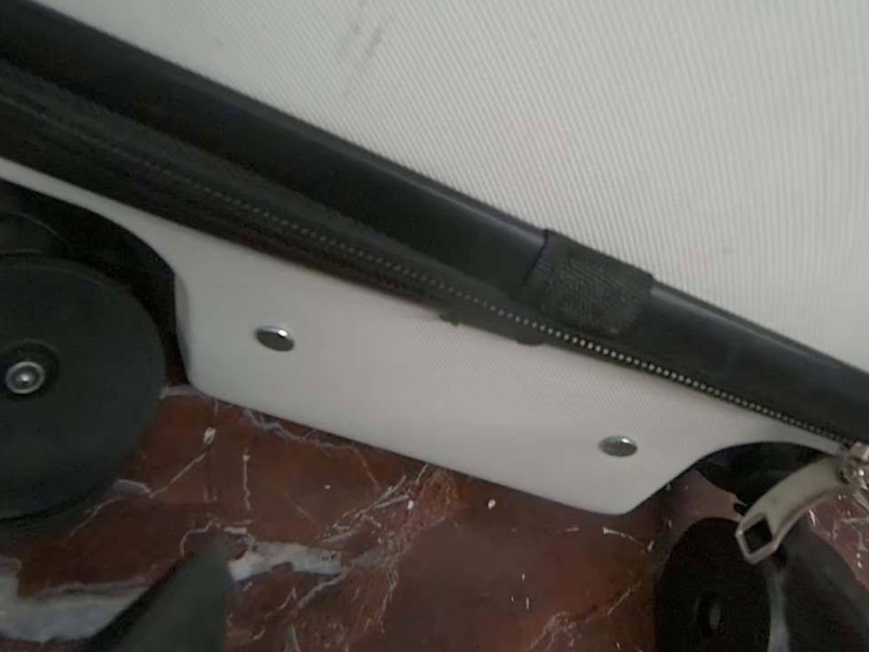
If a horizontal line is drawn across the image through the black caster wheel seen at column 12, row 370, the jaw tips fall below it.
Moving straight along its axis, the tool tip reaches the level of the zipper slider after 0.048m.
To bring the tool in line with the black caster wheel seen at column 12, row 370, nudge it left.
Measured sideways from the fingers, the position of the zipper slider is 0.083m to the right.
